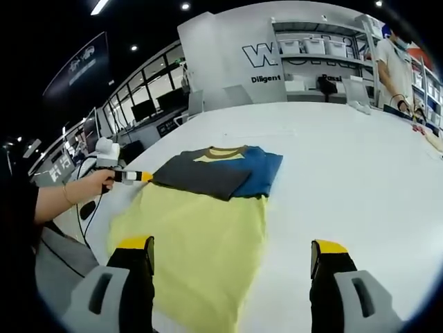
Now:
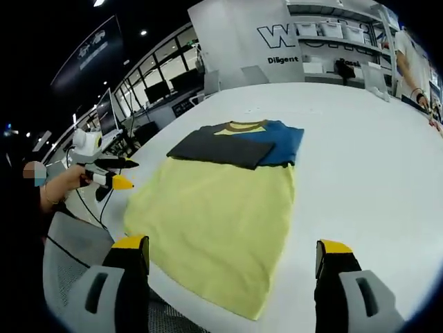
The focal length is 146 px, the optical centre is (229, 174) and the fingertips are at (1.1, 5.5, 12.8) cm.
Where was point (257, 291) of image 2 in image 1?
[227, 321]
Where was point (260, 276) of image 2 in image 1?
[229, 308]
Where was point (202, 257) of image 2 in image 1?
[177, 287]
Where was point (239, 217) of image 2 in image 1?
[213, 251]
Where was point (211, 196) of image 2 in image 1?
[186, 226]
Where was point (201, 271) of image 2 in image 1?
[175, 299]
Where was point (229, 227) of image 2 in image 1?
[201, 259]
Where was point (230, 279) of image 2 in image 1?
[202, 309]
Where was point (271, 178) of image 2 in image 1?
[244, 210]
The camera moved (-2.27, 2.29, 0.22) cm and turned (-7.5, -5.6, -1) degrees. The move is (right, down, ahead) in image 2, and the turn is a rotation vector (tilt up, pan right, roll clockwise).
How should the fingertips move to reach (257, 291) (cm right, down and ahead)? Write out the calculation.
In image 1: (227, 321)
Lens distortion: too large to triangulate
Estimated depth: about 12.2 cm
Right of the camera: about 3.2 cm
Down from the camera: about 13.2 cm
Offset = (right, down, depth) - fingertips = (3.2, 13.2, 12.2) - (1.1, 5.5, 12.8) = (2.1, 7.7, -0.6) cm
Would the fingertips close on that exact spot? no
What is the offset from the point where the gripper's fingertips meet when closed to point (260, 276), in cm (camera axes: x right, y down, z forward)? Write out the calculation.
In image 1: (229, 308)
Lens distortion: too large to triangulate
Estimated depth: about 13.6 cm
Right of the camera: about 3.6 cm
Down from the camera: about 11.8 cm
Offset = (right, down, depth) - fingertips = (3.6, 11.8, 13.6) - (1.1, 5.5, 12.8) = (2.5, 6.3, 0.8) cm
Would the fingertips close on that exact spot? no
